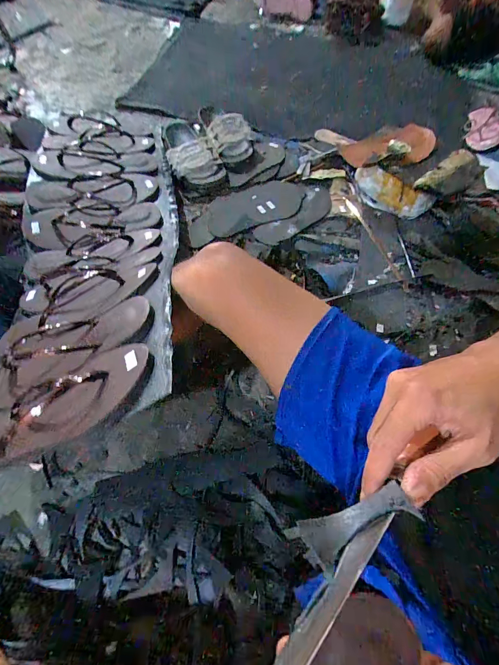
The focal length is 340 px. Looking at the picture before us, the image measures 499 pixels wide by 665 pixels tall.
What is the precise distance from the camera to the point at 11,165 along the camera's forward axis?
658 mm

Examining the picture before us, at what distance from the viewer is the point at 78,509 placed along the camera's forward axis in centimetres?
46.7

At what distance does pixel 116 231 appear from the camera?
0.614 m

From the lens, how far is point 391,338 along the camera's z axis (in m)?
0.631

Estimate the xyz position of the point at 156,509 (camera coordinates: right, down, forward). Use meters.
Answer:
(-0.132, 0.249, 0.476)

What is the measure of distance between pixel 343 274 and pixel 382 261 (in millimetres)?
95

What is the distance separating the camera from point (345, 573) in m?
0.203

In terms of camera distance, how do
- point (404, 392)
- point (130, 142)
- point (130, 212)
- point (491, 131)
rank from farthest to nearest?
1. point (491, 131)
2. point (130, 142)
3. point (130, 212)
4. point (404, 392)

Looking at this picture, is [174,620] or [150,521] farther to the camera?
[150,521]

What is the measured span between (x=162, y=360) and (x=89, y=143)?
62.4 centimetres

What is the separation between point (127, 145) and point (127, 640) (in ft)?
2.831

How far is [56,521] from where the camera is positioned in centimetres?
45.8

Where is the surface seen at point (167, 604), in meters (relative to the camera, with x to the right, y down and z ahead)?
(-0.102, 0.340, 0.421)

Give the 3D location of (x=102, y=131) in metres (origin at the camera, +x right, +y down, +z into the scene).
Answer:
(-0.321, -0.440, 0.740)

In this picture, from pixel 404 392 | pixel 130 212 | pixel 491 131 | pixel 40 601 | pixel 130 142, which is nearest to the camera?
pixel 404 392

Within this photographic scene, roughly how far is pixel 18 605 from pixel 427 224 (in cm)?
100.3

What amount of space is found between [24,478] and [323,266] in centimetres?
63.5

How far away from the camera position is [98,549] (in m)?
0.445

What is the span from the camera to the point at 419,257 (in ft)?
2.356

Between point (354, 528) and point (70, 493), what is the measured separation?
421 mm

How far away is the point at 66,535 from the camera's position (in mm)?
449

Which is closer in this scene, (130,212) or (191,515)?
(191,515)

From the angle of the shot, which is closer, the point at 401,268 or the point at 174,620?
the point at 174,620
